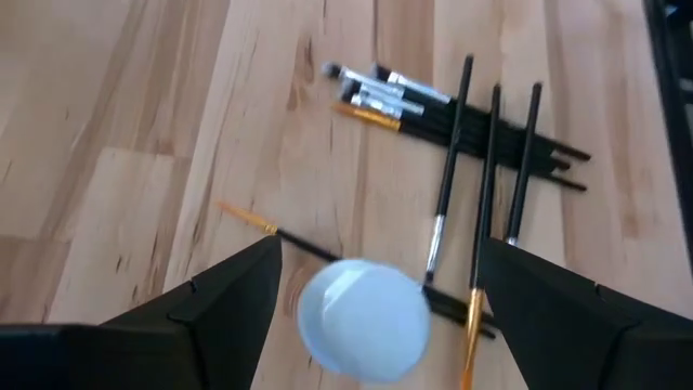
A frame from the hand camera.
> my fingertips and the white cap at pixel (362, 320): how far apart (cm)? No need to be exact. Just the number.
3
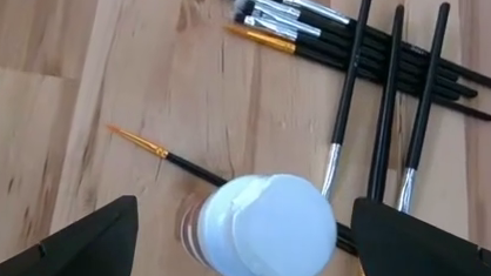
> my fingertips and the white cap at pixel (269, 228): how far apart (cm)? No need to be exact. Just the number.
2
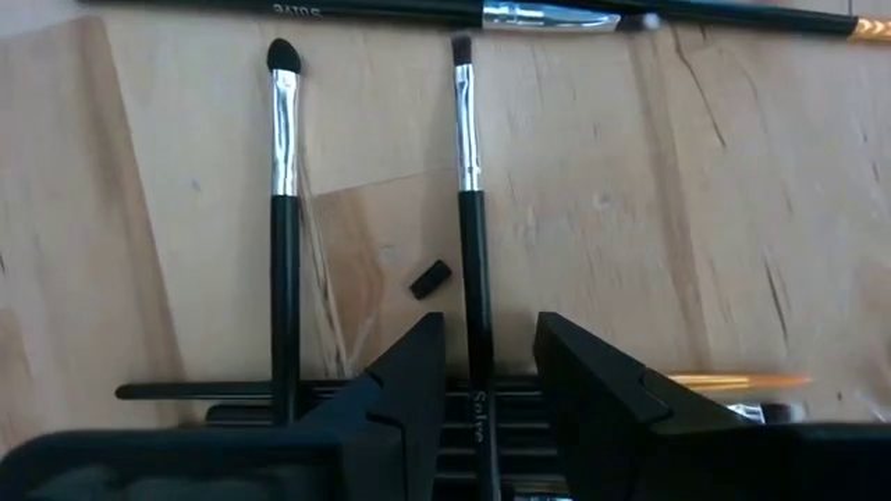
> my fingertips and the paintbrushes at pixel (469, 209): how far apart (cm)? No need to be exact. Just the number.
3
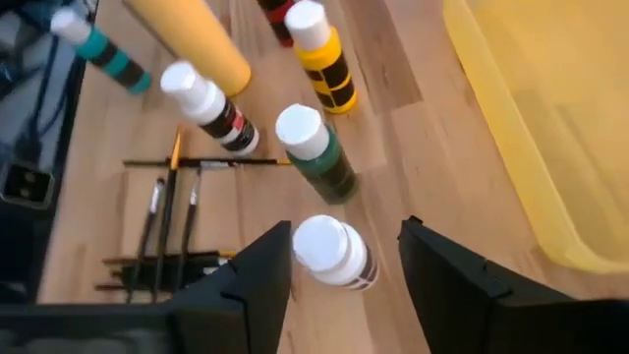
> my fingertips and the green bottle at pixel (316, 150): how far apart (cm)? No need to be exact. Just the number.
8
